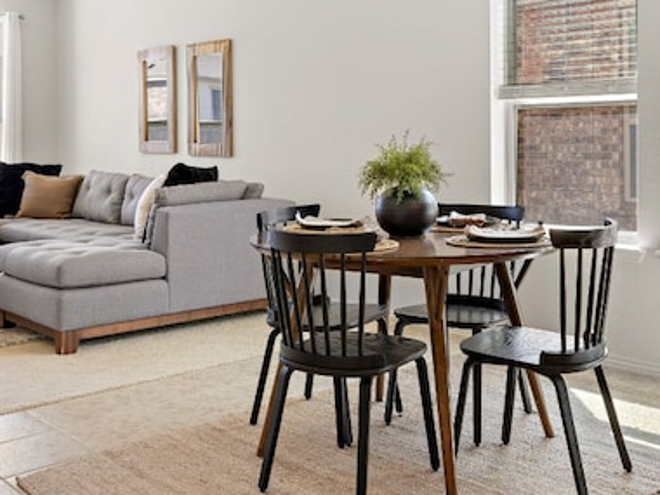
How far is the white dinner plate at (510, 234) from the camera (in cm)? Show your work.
Edge pixels: (465, 235), (546, 234)
Actual span ≈ 27.1 cm
Span in pixels = sqrt((546 - 465)^2 + (235 - 234)^2) = 81 px
Focal length ≈ 870 px
Distance = focal length * actual span / span in pixels = 870 * 27.1 / 81 = 291.1 cm
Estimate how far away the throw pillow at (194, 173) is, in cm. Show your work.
Edge pixels: (165, 176), (219, 171)
Actual span ≈ 34.1 cm
Span in pixels = sqrt((219 - 165)^2 + (176 - 171)^2) = 54 px
Distance = focal length * actual span / span in pixels = 870 * 34.1 / 54 = 549.4 cm
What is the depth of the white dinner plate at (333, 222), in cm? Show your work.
Edge pixels: (295, 222), (363, 225)
Actual span ≈ 24.3 cm
Span in pixels = sqrt((363 - 295)^2 + (225 - 222)^2) = 68 px
Distance = focal length * actual span / span in pixels = 870 * 24.3 / 68 = 310.9 cm
